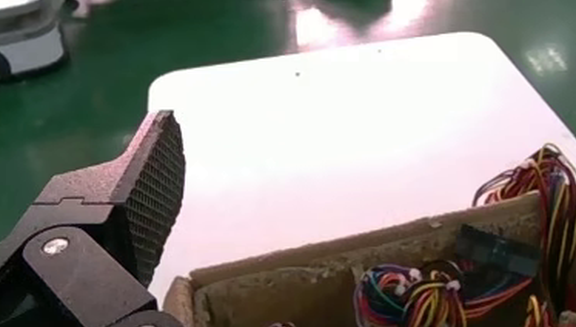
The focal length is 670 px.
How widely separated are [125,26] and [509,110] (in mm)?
2087

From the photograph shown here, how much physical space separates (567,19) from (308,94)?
1.96 metres

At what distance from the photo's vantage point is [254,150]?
91.8cm

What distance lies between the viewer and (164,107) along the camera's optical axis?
101.5 centimetres

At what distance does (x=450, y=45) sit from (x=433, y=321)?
0.79m

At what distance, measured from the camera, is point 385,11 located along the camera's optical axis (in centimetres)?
270.8

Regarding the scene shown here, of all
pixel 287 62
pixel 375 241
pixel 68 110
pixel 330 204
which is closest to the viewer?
pixel 375 241

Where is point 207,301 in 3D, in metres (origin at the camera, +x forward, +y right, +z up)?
(0.397, -0.044, -0.077)

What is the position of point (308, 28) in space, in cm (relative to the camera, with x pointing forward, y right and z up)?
(263.0, 8.6, 53.6)

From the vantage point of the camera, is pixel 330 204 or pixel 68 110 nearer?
pixel 330 204

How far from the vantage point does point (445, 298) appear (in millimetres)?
380

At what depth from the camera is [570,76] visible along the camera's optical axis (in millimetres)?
2256

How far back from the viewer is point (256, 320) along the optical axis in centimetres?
40.8

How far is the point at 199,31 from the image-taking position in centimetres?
266.3

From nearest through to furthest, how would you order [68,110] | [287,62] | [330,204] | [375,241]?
[375,241] → [330,204] → [287,62] → [68,110]

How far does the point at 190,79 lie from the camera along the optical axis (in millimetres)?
1075

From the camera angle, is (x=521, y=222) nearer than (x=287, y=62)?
Yes

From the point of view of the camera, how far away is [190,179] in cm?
87.8

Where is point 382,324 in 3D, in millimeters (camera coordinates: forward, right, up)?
(387, 54, -90)

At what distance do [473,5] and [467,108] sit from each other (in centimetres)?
192.9

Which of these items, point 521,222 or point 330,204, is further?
point 330,204

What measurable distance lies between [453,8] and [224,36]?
95.2cm

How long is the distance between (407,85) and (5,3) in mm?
1609
